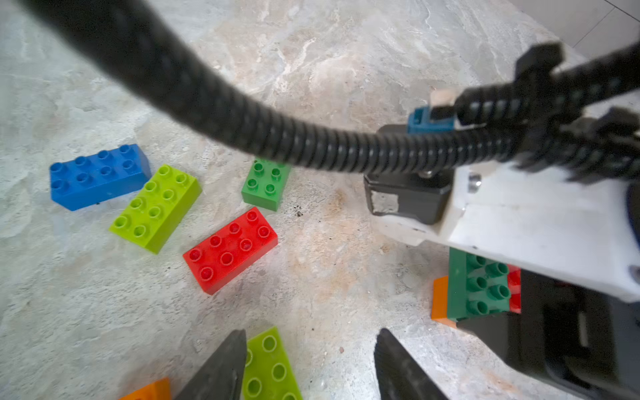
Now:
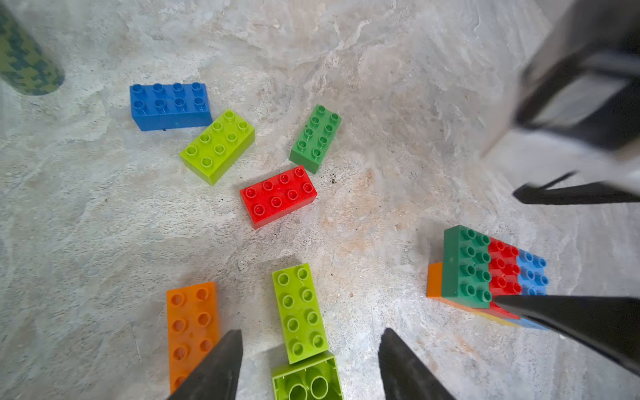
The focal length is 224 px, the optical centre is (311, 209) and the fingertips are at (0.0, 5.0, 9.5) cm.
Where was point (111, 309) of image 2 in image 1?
out of view
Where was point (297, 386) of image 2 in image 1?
out of view
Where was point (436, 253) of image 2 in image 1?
[437, 269]
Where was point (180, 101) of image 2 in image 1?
[106, 170]
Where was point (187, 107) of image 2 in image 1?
[117, 173]
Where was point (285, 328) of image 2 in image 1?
out of view
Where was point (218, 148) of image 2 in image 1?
[152, 211]
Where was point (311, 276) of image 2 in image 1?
[283, 342]
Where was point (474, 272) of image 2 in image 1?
[487, 286]
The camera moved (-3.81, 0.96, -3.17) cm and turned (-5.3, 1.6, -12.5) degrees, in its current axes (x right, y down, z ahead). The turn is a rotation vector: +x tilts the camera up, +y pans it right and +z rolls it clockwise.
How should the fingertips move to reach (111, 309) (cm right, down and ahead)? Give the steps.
Match in image 1: out of view, so can't triangulate
Depth ~ 16.0 cm
Right of the camera ~ -14.3 cm
Down from the camera ~ 6.7 cm
From the fingertips = (right, down, depth) - fingertips = (-14.3, 6.7, 16.0) - (0.0, 5.0, 9.5) = (-14.3, 1.7, 6.5) cm
If I closed now, would that point be between the fingertips? no
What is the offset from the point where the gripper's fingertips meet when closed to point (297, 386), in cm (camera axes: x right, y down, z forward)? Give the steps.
Match in image 1: out of view, so can't triangulate
Depth ~ 16.1 cm
Right of the camera ~ -0.9 cm
Down from the camera ~ 12.0 cm
From the fingertips = (right, down, depth) - fingertips = (-0.9, 12.0, 16.1) - (0.0, 5.0, 9.5) = (-0.9, 7.0, 6.6) cm
If I closed now, would that point be between the fingertips? no
